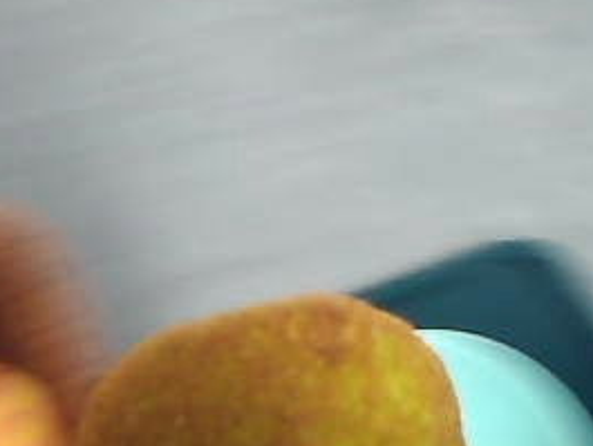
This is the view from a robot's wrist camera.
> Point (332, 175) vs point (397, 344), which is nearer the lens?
Should be point (397, 344).
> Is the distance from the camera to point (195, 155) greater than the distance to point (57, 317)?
Yes
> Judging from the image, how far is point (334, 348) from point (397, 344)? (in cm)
They're about 0.9 cm apart.
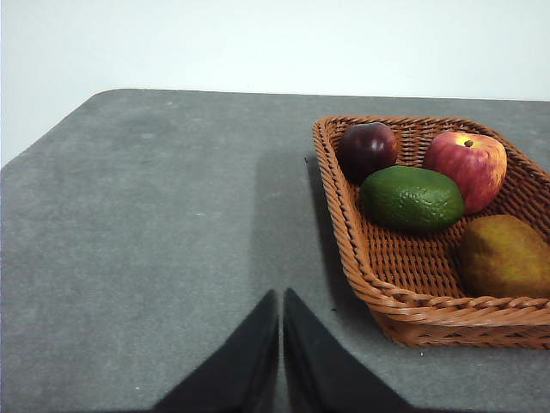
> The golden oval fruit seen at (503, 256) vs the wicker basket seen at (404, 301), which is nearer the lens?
Should be the wicker basket.
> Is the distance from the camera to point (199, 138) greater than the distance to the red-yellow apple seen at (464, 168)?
Yes
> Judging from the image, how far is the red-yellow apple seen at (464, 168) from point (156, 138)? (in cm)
They're about 36.9 cm apart.
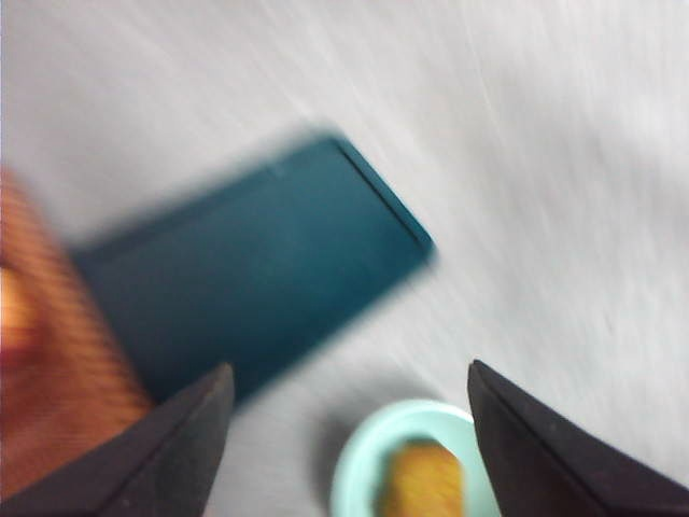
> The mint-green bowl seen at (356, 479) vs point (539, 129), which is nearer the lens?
Should be the mint-green bowl seen at (356, 479).
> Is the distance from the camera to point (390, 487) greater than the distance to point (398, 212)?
No
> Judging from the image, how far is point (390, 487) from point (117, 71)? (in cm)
They're about 41.3 cm apart.
